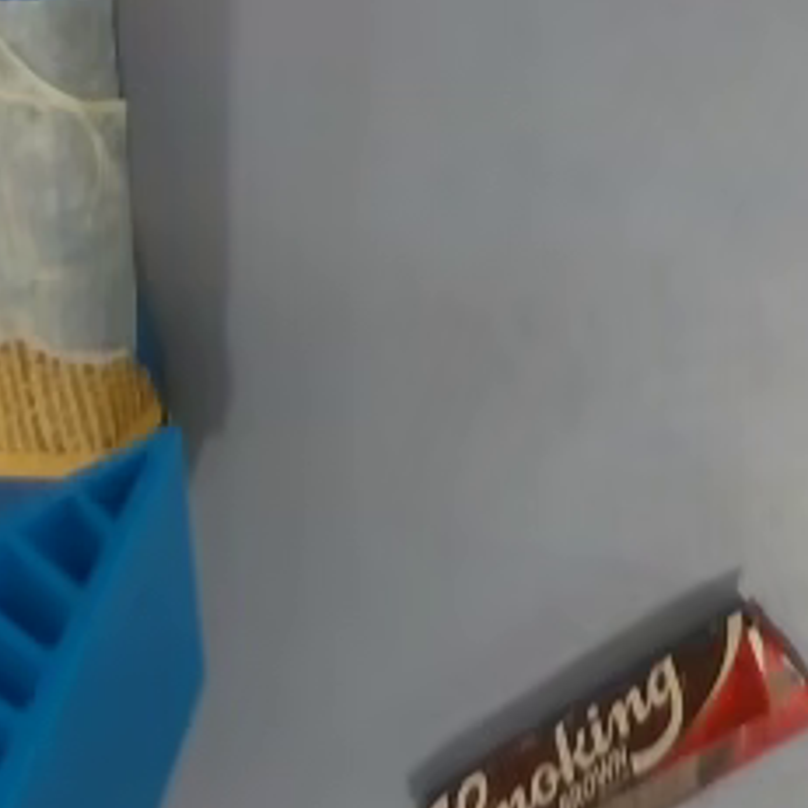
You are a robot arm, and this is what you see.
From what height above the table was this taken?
The camera is at 0.326 metres.

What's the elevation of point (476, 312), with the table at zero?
It's 0.000 metres up.

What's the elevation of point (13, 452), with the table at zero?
It's 0.025 metres up.

